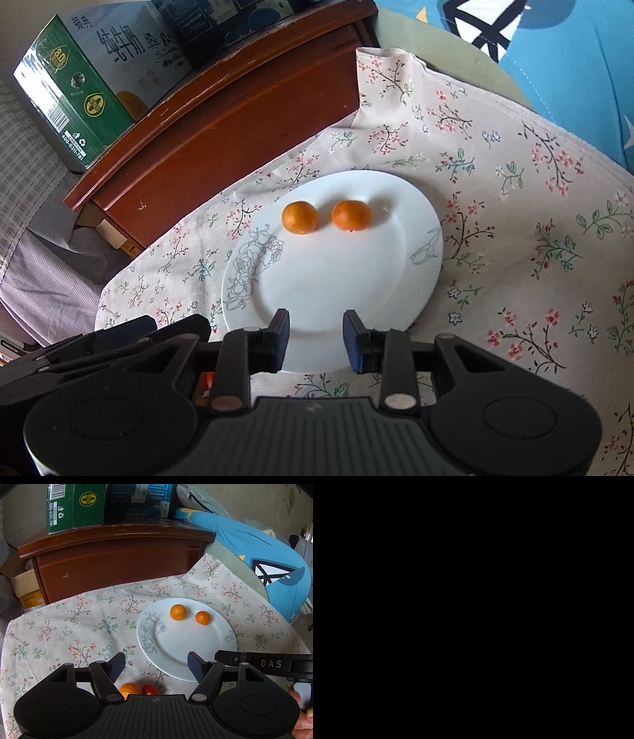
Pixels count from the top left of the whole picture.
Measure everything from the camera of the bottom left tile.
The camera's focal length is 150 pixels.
Compute the depth of the green carton near (x=76, y=505) in camera coordinates. No need to be exact.

17 cm

Compute the depth of the spot at pixel (x=226, y=656) in camera coordinates. No need to be exact.

16 cm

Compute the depth of the floral cloth near (x=78, y=625) in camera coordinates. No need to be exact.

26 cm

Compute the depth of the red fruit near (x=150, y=689) in camera coordinates. No need to be exact.

19 cm

Compute the depth of the spot at pixel (x=181, y=502) in camera coordinates. No need to be exact.

42 cm

